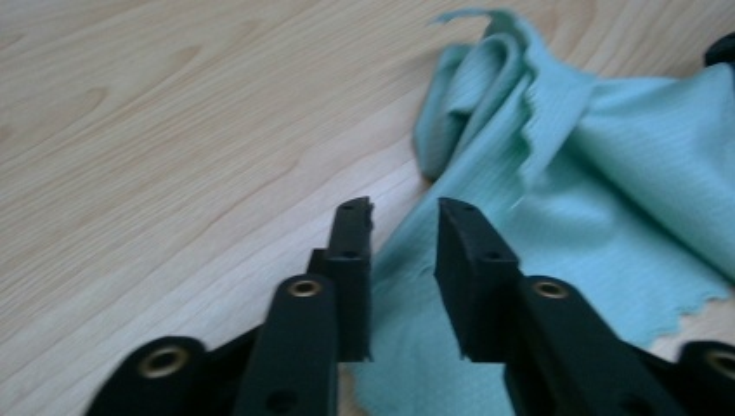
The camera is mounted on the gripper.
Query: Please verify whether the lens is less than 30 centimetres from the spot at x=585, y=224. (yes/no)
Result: yes
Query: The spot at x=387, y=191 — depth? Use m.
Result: Roughly 0.161 metres.
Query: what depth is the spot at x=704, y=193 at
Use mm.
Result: I'd say 133 millimetres.
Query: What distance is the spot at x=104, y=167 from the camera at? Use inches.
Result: Roughly 6.3 inches.
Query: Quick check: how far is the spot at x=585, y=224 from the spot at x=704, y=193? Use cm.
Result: The distance is about 3.9 centimetres.
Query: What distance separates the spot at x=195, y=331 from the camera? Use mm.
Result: Estimated at 130 millimetres.
